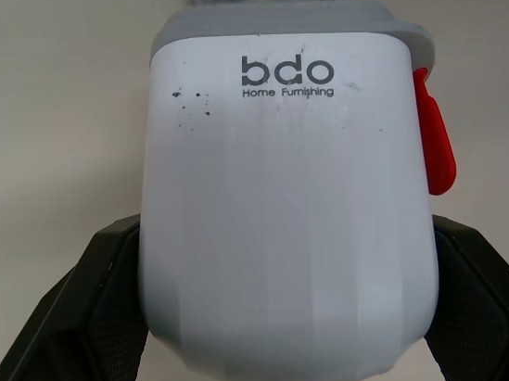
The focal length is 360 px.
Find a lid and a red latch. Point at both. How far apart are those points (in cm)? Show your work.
Lid: pixel (205, 25), depth ≈ 8.0 cm
Red latch: pixel (440, 163), depth ≈ 8.9 cm
Gap in the image plane ≈ 6.5 cm
Depth gap = 8.9 - 8.0 = 0.9 cm
Distance = √(gap in the image plane² + depth gap²) = √(6.5² + 0.9²) = 6.6 cm
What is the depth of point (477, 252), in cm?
6.8
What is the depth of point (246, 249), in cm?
6.6
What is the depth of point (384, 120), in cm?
7.4
